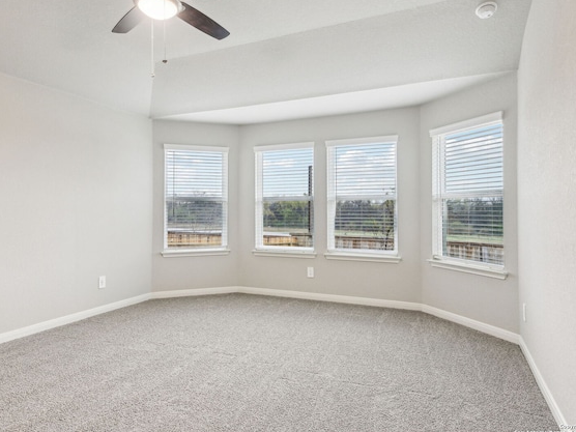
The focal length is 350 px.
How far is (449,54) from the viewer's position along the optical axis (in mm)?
3161

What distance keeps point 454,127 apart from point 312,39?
181cm

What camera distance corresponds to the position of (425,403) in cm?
225

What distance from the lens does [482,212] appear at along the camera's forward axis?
3679mm

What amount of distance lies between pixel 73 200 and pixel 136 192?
2.83 feet

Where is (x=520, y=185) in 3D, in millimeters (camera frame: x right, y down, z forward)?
(1975, -256, 3118)

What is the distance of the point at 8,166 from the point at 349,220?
148 inches

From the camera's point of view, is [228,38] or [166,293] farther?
[166,293]

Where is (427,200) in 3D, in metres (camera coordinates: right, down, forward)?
(1.63, -0.18, 4.24)

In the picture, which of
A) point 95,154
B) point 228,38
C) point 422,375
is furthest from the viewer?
point 95,154

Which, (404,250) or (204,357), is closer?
(204,357)

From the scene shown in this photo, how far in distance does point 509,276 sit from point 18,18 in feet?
15.3

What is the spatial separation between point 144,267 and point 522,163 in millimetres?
4357

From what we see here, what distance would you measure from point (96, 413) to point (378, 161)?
386cm

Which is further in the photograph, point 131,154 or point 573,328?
point 131,154

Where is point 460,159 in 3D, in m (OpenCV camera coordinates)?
(1.84, -0.61, 3.89)

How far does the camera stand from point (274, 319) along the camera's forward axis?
3940 millimetres

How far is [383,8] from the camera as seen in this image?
8.92 ft

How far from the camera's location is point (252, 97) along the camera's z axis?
4071mm

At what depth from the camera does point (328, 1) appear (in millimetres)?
2632

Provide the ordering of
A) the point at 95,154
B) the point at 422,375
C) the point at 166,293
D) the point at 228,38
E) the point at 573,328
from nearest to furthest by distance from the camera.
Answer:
the point at 573,328 → the point at 422,375 → the point at 228,38 → the point at 95,154 → the point at 166,293

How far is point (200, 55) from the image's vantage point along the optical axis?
3.47 metres

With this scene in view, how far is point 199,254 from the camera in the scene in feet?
16.2
